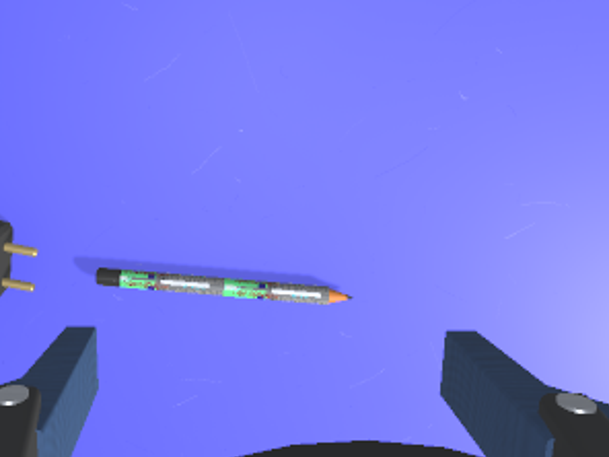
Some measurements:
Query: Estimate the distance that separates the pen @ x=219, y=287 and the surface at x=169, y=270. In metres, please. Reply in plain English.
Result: 0.027 m or so.
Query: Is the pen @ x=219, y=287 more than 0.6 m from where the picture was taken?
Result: No
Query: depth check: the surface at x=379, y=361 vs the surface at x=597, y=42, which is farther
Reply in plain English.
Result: I think the surface at x=379, y=361.
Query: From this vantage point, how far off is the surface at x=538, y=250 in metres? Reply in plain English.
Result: I'd say 0.292 m.
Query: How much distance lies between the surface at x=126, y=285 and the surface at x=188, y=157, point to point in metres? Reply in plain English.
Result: Approximately 0.070 m.
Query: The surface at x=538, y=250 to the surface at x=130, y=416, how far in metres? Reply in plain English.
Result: Approximately 0.223 m.
